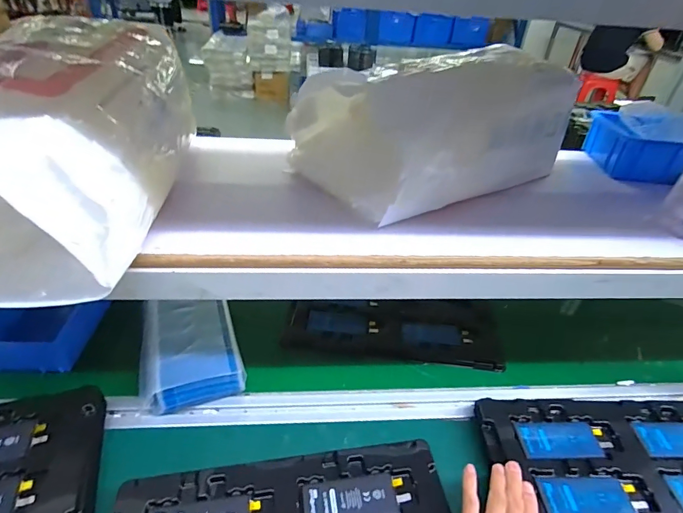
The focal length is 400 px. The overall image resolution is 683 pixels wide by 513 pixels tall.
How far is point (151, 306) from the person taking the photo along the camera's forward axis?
1.879 ft

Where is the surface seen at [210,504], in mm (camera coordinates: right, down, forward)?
(-133, 251, 403)

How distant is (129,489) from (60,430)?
0.353 feet

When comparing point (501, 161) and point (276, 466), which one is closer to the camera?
point (276, 466)

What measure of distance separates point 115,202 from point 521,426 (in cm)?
49.7

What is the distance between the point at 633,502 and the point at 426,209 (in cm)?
38.1

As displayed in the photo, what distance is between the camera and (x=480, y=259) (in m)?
0.415

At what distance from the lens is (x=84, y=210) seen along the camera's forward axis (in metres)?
0.301

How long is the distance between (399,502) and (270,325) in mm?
296

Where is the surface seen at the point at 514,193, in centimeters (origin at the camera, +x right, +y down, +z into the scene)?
(22.4, -8.2, 51.3)

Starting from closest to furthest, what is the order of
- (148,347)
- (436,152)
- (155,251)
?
1. (155,251)
2. (436,152)
3. (148,347)

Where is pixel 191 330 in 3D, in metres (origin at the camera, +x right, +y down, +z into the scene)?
(-0.207, 0.102, 0.548)

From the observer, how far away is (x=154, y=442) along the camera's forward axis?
475mm

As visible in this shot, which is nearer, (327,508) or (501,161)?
(327,508)

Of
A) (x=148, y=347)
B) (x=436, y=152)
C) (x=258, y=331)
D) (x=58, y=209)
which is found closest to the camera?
(x=58, y=209)

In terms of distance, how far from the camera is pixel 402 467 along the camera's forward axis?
44.1 cm

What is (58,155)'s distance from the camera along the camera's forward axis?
289 mm

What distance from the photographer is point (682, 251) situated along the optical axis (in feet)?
1.405

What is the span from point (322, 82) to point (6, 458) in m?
0.547

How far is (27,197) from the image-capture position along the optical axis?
27.1cm

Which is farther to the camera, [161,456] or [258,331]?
[258,331]

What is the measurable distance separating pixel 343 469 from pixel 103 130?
1.357 ft

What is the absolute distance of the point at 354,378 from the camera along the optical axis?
562 mm
